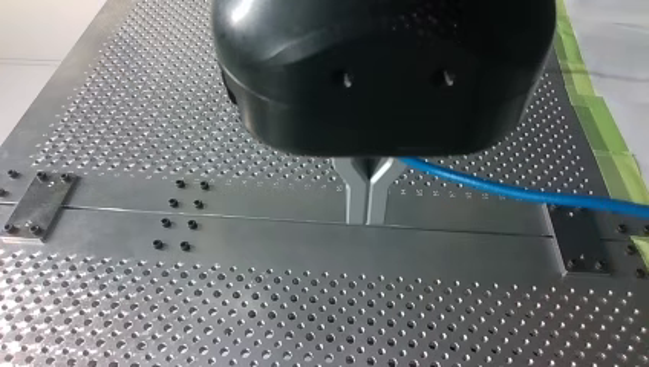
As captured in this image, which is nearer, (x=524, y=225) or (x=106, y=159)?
(x=524, y=225)

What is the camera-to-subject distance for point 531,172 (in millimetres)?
600

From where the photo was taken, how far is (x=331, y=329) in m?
0.46

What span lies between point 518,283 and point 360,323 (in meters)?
0.17

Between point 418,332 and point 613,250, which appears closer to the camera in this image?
point 418,332

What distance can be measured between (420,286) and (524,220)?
0.524 ft

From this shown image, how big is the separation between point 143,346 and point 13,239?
211 mm

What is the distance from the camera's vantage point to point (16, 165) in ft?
1.95

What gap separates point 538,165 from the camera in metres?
0.61

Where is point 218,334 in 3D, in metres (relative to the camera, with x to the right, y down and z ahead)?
(-0.109, 0.133, 0.456)

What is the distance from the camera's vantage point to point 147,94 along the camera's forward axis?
27.21 inches

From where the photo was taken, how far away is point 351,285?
493 millimetres

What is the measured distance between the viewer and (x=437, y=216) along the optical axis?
1.812 ft

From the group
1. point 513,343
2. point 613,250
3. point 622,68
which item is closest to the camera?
point 513,343

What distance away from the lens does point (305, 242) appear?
52.7cm

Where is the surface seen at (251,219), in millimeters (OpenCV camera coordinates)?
(-92, 25, 545)

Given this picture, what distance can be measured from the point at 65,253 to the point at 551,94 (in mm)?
687
